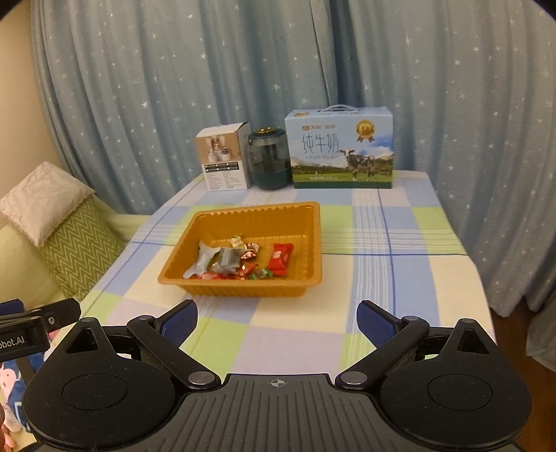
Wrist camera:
- Guess how far the spot at (96, 305) is from the lens.
- 0.454m
- From this vantage point, how far off is the spot at (336, 159)?
- 0.634m
- Is the spot at (56, 247) nearer the camera than the spot at (349, 171), or is it the reverse?
- The spot at (349, 171)
- What depth would a depth sensor at the camera report for the spot at (395, 360)?
- 0.063m
- From where this photo was taken, how far away is the spot at (493, 316)?
- 0.954m
